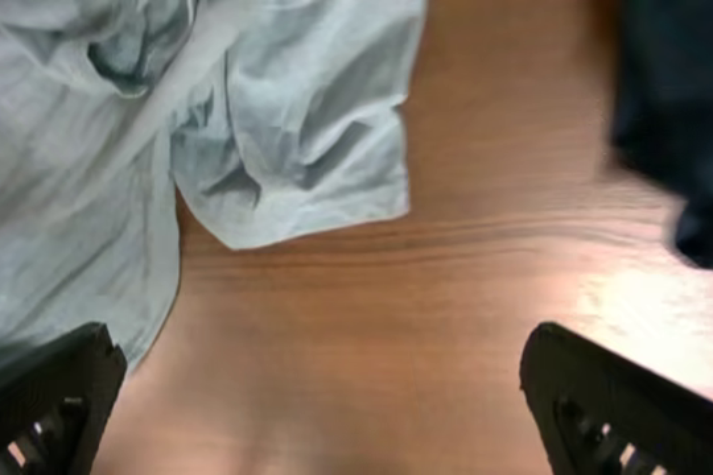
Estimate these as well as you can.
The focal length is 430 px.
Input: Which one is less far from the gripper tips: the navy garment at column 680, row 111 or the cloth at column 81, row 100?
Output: the navy garment
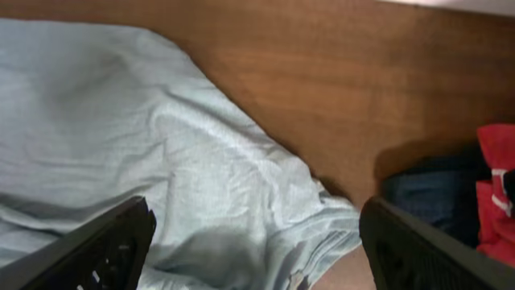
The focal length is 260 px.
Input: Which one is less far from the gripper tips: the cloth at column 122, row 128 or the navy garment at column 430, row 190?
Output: the navy garment
